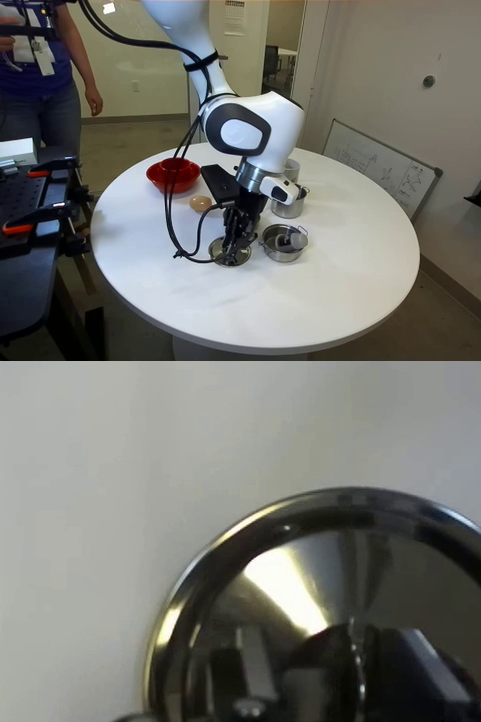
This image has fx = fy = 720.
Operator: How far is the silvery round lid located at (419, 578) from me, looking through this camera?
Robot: 16.6cm
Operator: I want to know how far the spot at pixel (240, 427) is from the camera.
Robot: 17.3cm
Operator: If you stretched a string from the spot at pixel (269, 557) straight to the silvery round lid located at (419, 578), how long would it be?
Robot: 3.4cm
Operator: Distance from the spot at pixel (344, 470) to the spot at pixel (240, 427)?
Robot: 2.6cm
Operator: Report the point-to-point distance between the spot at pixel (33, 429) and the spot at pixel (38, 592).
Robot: 3.9cm
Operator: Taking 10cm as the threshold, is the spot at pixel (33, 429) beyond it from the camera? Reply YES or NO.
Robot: YES
